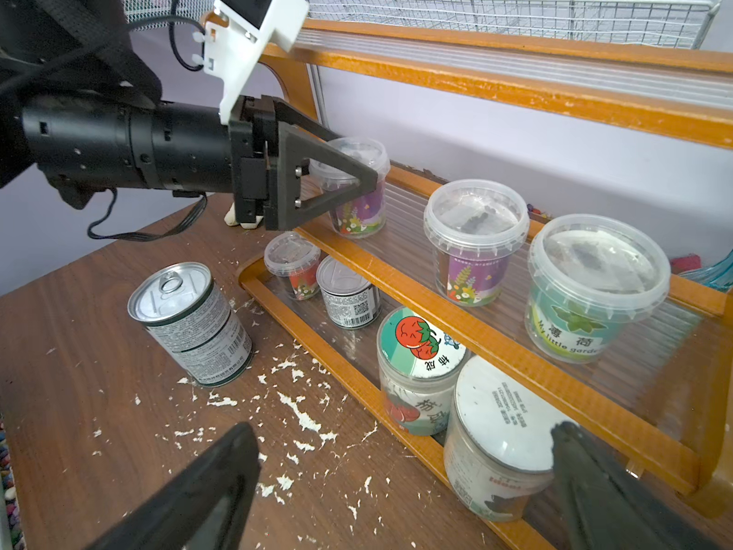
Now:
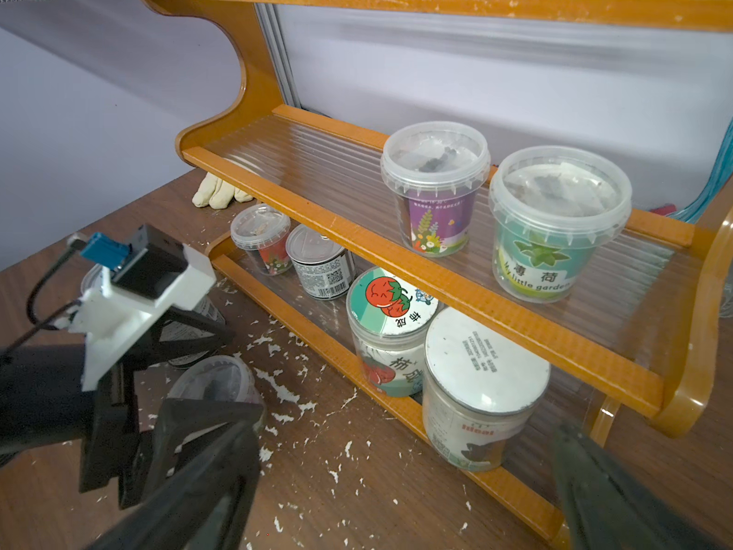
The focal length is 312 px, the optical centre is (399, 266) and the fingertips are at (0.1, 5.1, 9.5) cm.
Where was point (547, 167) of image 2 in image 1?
[585, 234]
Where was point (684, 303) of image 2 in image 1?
[717, 376]
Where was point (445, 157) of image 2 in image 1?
[485, 215]
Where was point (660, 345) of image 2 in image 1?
[692, 417]
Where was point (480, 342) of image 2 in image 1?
[510, 395]
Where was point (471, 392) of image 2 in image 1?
[501, 446]
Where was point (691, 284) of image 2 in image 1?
[724, 358]
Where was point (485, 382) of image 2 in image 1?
[515, 437]
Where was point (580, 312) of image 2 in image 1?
[609, 373]
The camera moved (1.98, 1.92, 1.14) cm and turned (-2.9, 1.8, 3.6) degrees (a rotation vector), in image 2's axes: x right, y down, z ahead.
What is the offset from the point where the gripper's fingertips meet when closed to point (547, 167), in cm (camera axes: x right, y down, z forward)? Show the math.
Same point in image 1: (585, 234)
Lens distortion: small, but non-square pixels can throw off triangulation
Depth ≈ 18.2 cm
Right of the camera ≈ 8.6 cm
Down from the camera ≈ -5.3 cm
Offset = (right, down, depth) − fingertips = (8.6, -5.3, 18.2) − (0.1, 5.1, 9.5) = (8.5, -10.4, 8.7) cm
Between the fingers? no
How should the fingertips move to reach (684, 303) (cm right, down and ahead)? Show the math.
Same point in image 1: (717, 376)
Lens distortion: small, but non-square pixels can throw off triangulation
Depth ≈ 17.9 cm
Right of the camera = (x − centre x) × depth ÷ focal length = (684 − 399) × 17.9 ÷ 312 = 16.4 cm
Down from the camera = (y − centre y) × depth ÷ focal length = (303 − 266) × 17.9 ÷ 312 = 2.1 cm
Offset = (right, down, depth) − fingertips = (16.4, 2.1, 17.9) − (0.1, 5.1, 9.5) = (16.3, -3.0, 8.4) cm
Between the fingers? no
